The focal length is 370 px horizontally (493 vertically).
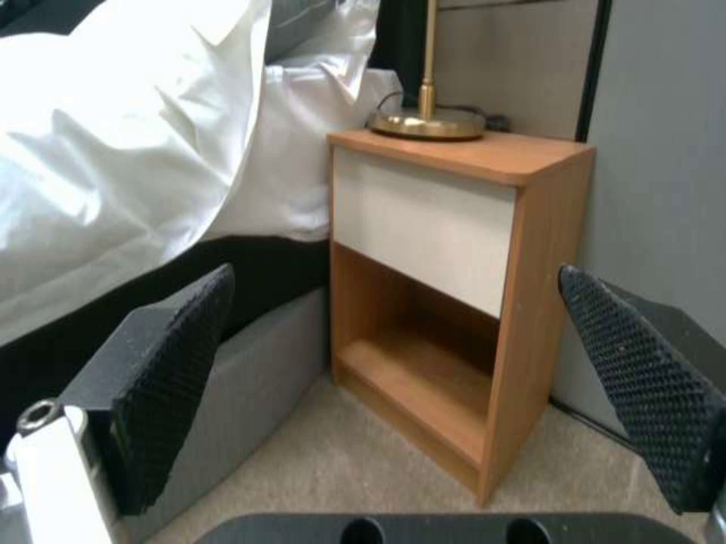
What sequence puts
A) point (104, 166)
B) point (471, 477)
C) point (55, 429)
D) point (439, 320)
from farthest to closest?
point (439, 320) → point (471, 477) → point (104, 166) → point (55, 429)

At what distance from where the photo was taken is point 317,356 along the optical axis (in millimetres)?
852

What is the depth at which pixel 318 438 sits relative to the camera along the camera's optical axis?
0.737 m

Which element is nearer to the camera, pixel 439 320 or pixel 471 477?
pixel 471 477

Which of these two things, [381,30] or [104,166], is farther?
[381,30]

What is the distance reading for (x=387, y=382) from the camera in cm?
77.3

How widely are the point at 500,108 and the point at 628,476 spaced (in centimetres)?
58.1

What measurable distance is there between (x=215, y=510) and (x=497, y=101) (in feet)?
2.609

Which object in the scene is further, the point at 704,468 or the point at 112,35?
the point at 112,35

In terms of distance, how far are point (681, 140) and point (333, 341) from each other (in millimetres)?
679

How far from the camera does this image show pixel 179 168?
18.65 inches

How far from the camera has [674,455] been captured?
7.7 centimetres

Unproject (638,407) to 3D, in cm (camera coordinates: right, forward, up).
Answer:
(6.7, 8.7, -2.5)

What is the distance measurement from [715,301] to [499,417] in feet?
1.193

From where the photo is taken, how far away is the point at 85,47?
0.449 meters

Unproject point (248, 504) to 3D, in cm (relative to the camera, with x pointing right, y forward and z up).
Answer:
(-20.1, 62.9, -30.4)

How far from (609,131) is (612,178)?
0.200ft

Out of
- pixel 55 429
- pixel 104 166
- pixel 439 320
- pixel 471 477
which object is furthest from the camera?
pixel 439 320

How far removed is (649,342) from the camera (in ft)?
0.273

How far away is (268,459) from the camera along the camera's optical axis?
69.6 cm

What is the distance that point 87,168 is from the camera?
0.414 m

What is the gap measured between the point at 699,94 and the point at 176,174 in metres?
0.752

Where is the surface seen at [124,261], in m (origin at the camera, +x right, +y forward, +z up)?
(-0.307, 0.462, 0.010)
